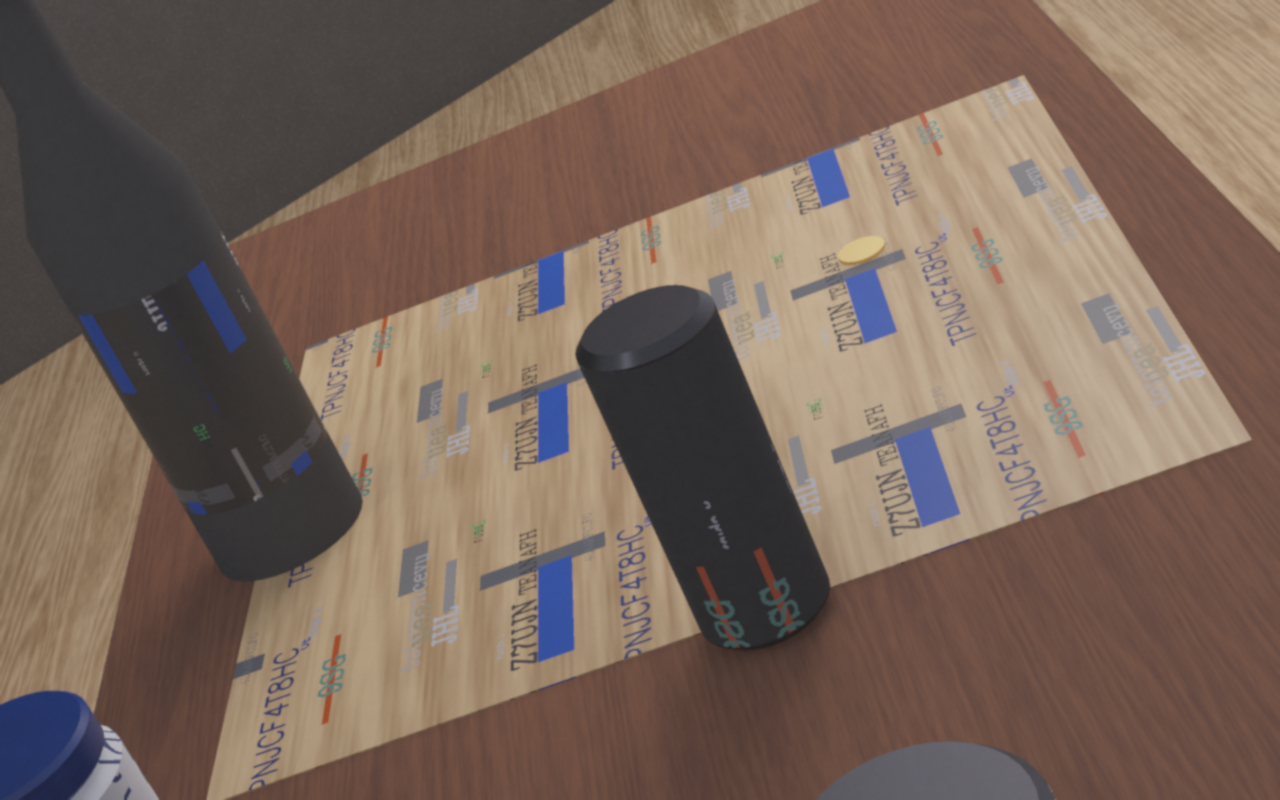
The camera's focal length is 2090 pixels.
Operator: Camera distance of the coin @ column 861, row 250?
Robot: 1.03 m
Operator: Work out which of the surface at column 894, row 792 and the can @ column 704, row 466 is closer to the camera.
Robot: the surface at column 894, row 792
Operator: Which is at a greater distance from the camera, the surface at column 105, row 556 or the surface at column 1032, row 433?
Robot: the surface at column 105, row 556
